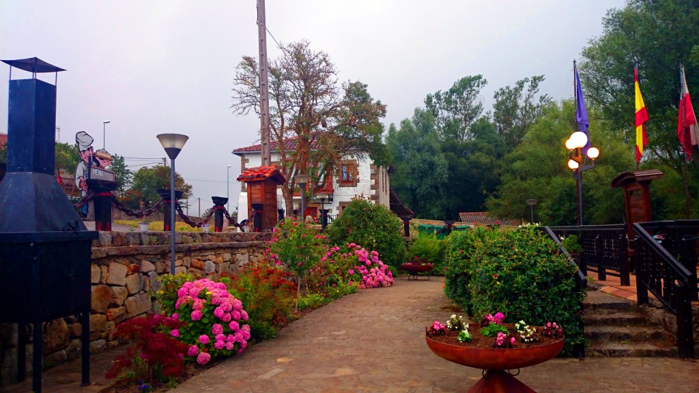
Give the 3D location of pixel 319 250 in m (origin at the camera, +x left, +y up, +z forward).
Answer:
(0.59, -1.07, 9.52)

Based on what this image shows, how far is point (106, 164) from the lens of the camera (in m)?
15.0

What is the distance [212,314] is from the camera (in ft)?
18.9

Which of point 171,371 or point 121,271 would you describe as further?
point 121,271

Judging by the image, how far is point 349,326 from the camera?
7.38 m

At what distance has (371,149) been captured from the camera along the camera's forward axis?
88.2 ft

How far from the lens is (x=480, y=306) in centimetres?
562

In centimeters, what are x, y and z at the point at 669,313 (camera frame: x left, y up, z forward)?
(-369, -135, 551)

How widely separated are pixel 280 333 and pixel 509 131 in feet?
156

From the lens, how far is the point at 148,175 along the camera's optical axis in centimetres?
3173

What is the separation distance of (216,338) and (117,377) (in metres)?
1.13

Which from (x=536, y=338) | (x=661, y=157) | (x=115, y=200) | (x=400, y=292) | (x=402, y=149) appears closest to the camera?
(x=536, y=338)

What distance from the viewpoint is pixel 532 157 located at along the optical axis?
3506 cm

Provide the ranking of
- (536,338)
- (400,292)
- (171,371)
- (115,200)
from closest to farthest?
(536,338)
(171,371)
(115,200)
(400,292)

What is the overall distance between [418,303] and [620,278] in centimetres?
350

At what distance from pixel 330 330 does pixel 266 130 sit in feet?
35.9

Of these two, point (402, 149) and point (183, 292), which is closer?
point (183, 292)

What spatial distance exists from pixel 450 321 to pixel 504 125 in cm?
4999

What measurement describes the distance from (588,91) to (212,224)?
19427mm

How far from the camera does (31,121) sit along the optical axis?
4926 millimetres

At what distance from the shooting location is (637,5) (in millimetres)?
21859

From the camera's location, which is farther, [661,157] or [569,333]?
[661,157]

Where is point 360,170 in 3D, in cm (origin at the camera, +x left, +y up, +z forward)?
(-70, 173, 3152)
